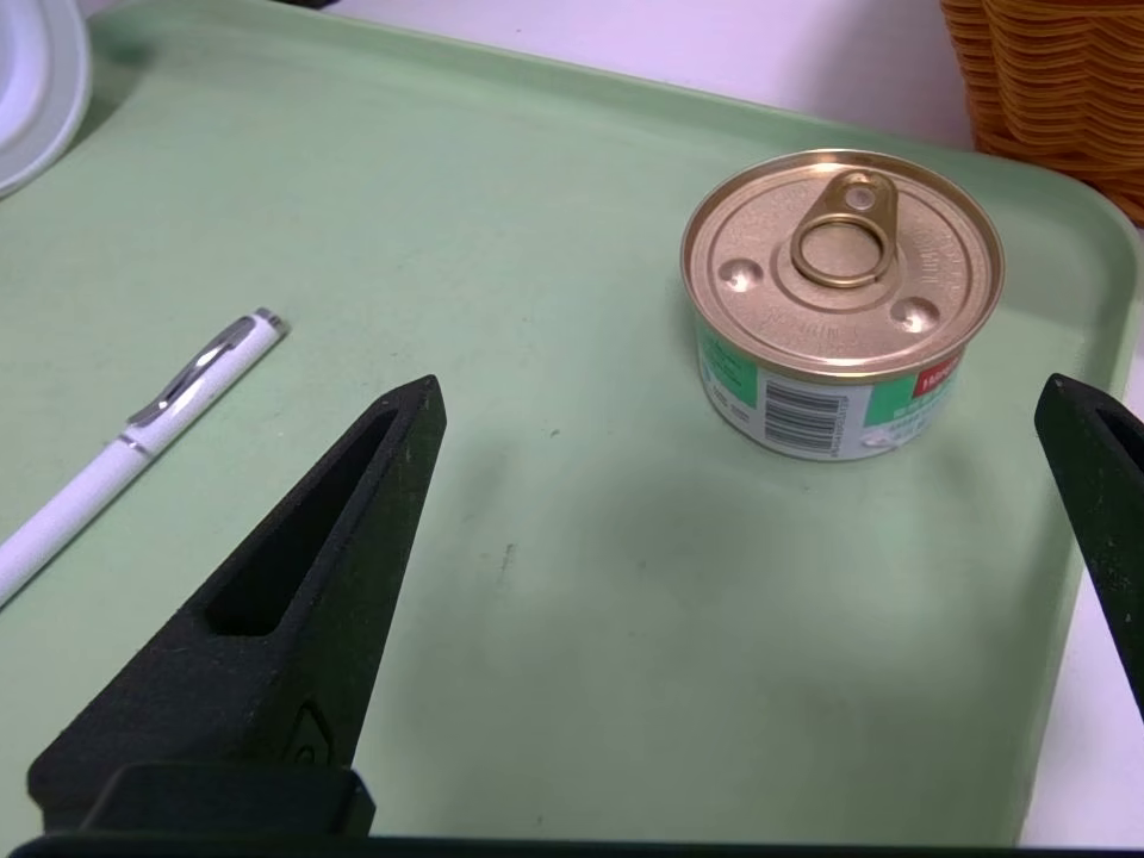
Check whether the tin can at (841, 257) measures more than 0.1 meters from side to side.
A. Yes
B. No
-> B. No
